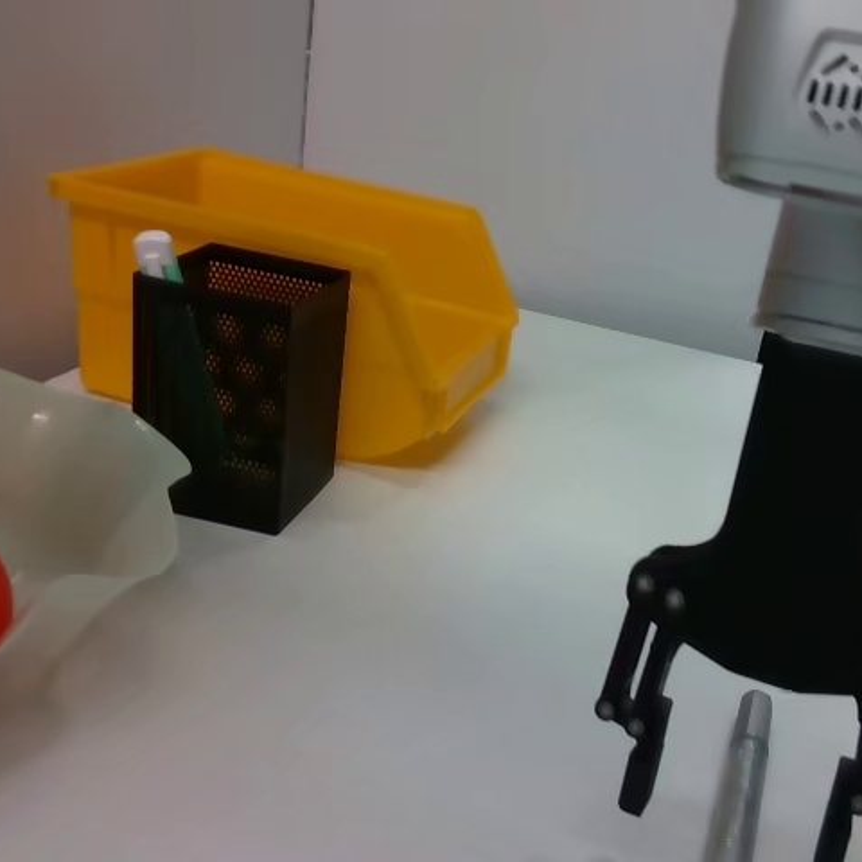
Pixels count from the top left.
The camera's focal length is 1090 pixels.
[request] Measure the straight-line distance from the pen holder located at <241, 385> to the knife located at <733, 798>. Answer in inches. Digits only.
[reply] 10.3
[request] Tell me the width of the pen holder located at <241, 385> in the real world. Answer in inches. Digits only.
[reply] 3.8
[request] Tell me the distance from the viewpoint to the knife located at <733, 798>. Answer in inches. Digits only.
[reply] 14.5
